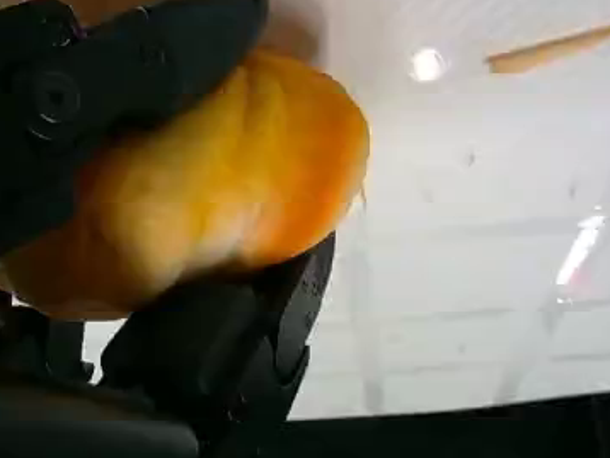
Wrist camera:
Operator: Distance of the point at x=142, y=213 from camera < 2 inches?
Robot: No.
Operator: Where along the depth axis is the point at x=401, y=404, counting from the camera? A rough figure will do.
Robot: 41 centimeters.
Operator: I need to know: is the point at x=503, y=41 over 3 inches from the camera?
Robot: Yes.
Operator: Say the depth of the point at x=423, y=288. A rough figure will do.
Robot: 28 centimeters.
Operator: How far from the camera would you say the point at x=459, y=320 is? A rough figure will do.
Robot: 31 centimeters.
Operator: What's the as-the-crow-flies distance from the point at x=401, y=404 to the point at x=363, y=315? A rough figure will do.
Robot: 14 centimeters.
